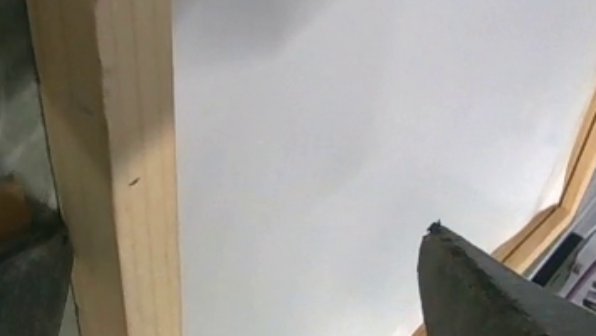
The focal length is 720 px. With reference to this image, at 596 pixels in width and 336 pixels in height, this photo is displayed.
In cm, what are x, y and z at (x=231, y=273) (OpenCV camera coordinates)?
(-1.9, 3.0, 20.7)

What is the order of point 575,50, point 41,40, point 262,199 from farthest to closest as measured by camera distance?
point 575,50, point 262,199, point 41,40

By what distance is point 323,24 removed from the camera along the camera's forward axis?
18.4 centimetres

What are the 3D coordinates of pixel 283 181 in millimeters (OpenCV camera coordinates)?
(-4, 4, 206)

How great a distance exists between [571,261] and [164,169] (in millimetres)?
549

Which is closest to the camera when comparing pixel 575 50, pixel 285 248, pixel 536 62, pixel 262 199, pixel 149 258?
pixel 149 258

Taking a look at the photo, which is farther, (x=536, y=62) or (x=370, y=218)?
(x=536, y=62)

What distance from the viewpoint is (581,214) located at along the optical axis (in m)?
0.594

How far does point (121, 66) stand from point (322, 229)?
0.439ft

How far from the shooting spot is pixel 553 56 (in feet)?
1.078

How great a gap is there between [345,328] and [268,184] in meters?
0.118

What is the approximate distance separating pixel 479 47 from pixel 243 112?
123 millimetres

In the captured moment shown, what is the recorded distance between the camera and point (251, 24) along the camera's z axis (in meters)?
0.162

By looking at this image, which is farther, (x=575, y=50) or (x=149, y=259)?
(x=575, y=50)

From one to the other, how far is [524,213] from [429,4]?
23.3 cm

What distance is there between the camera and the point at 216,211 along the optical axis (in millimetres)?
187

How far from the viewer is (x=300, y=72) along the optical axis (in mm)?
186

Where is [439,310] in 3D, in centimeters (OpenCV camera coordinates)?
(2.5, 2.6, 13.2)

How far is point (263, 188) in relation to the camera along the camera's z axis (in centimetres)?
19.9

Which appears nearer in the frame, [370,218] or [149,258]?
[149,258]

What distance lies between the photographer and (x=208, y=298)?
20.3 centimetres

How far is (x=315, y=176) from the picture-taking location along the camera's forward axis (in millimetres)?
218
